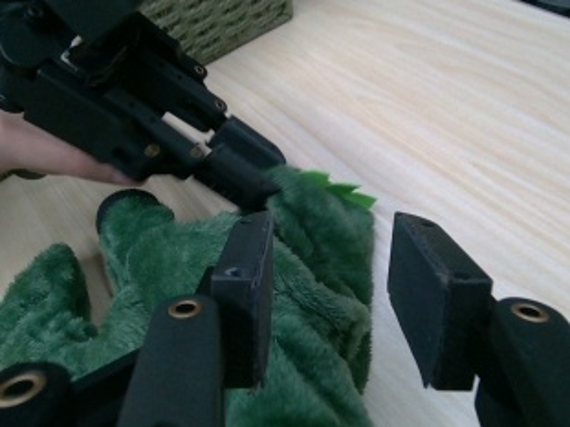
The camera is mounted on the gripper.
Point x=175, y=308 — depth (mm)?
69mm
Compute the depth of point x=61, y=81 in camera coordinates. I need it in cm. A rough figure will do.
15cm
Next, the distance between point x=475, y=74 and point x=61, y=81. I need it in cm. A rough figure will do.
28cm
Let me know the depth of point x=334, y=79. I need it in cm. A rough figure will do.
32cm
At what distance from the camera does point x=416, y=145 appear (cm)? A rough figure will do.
27cm
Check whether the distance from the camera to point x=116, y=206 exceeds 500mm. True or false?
False
